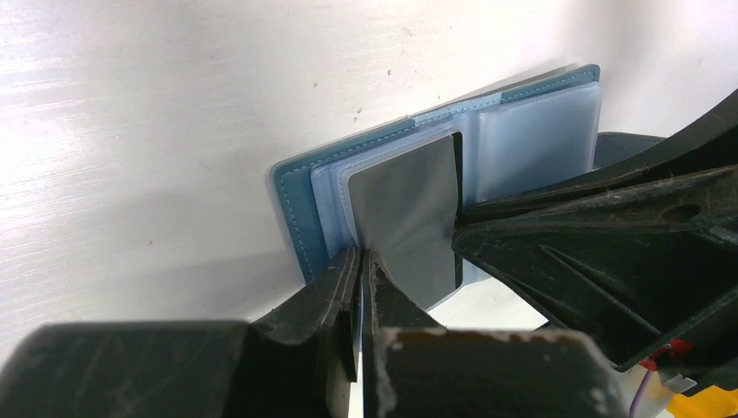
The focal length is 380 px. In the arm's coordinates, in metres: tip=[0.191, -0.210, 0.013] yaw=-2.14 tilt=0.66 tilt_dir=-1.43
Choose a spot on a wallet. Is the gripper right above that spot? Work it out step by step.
Wallet: pixel (375, 193)
Spot straight below the gripper: (351, 244)
Gap right in the image ≈ 0.007 m
Gap up in the image ≈ 0.024 m
Image right, in the arm's axes = (cos(yaw), sin(yaw)) = (cos(-2.14), sin(-2.14)) = (-0.539, -0.842)
Image up, in the arm's axes = (-sin(yaw), cos(yaw)) = (0.842, -0.539)
Move = gap right × image right + gap up × image up = 0.007 × (-0.539, -0.842) + 0.024 × (0.842, -0.539) = (0.016, -0.019) m
New position = tip + move = (0.191, -0.210) + (0.016, -0.019) = (0.207, -0.229) m
Distance to move = √(0.016² + (-0.019)²) = 0.025 m
Lined up (within 0.02 m)? 0.025 ≥ 0.02, so no
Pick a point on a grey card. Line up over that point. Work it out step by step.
Grey card: pixel (403, 192)
Spot straight below the gripper: (351, 244)
Gap right in the image ≈ 0.021 m
Gap up in the image ≈ 0.022 m
Image right, in the arm's axes = (cos(yaw), sin(yaw)) = (cos(-2.14), sin(-2.14)) = (-0.539, -0.842)
Image up, in the arm's axes = (-sin(yaw), cos(yaw)) = (0.842, -0.539)
Move = gap right × image right + gap up × image up = 0.021 × (-0.539, -0.842) + 0.022 × (0.842, -0.539) = (0.007, -0.030) m
New position = tip + move = (0.191, -0.210) + (0.007, -0.030) = (0.198, -0.240) m
Distance to move = √(0.007² + (-0.030)²) = 0.031 m
Lined up before the move (within 0.02 m)? 0.031 ≥ 0.02, so no
